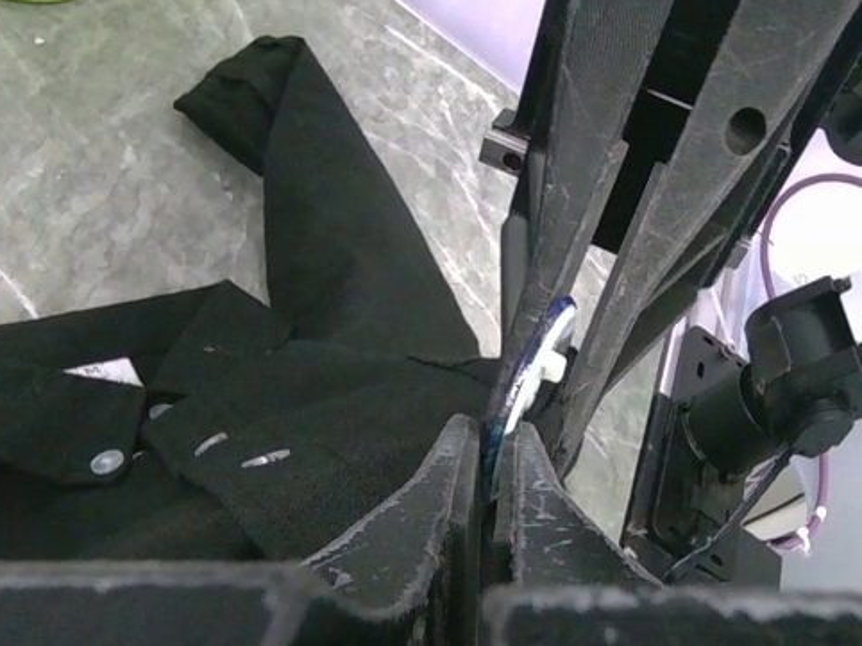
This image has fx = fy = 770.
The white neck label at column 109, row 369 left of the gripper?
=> yes
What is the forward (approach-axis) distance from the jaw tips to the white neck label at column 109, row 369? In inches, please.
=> ~5.1 inches
